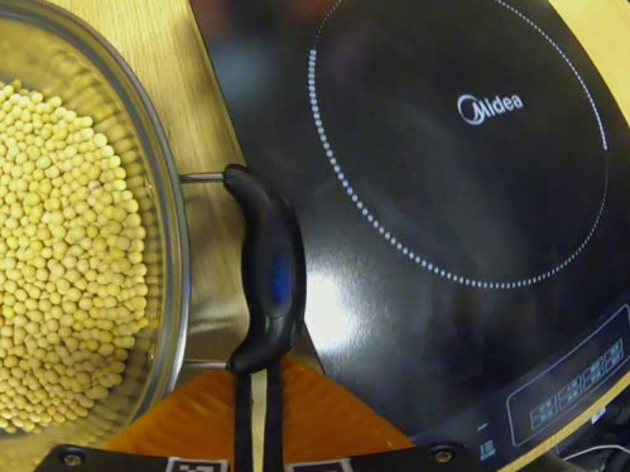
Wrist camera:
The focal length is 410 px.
What's the depth to the spot at pixel 466,282? (in inches) No need to be exact. Number only. Answer: 7
Tell which is farther away: the spot at pixel 311,345 or the spot at pixel 143,282. Answer: spot at pixel 143,282
distance from the black induction cooktop @ 457,176 to the spot at pixel 92,51? (in inches) No need to be exact. Number only. Answer: 7
As seen in the photo, which lies farther from the camera: the spot at pixel 362,446 or the black induction cooktop @ 457,176? Answer: black induction cooktop @ 457,176
Now determine: the spot at pixel 385,53 or the spot at pixel 92,51, which is farther from the camera? Answer: spot at pixel 385,53
the depth at the spot at pixel 398,28? (in inches) No need to be exact. Number only. Answer: 7
